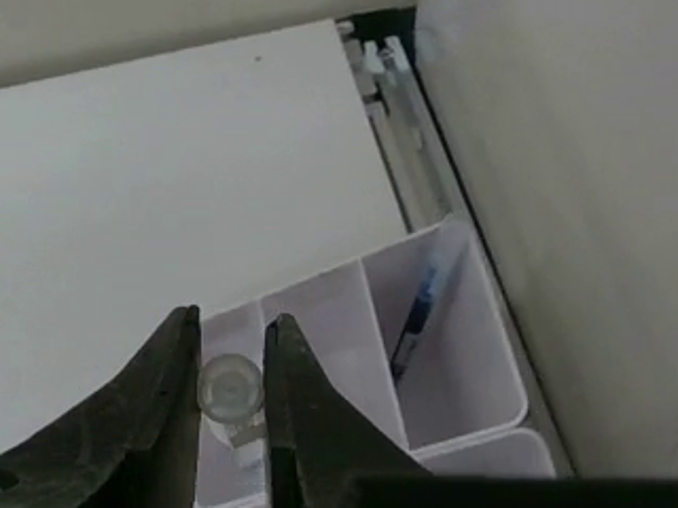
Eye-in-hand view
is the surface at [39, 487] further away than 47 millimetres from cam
yes
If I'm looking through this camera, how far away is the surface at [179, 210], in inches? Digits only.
20.9
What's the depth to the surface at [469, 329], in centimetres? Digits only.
38.3
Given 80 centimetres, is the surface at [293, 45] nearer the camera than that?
yes
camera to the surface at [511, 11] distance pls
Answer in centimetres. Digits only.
43.0
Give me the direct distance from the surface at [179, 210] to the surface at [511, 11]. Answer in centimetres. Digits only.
23.7
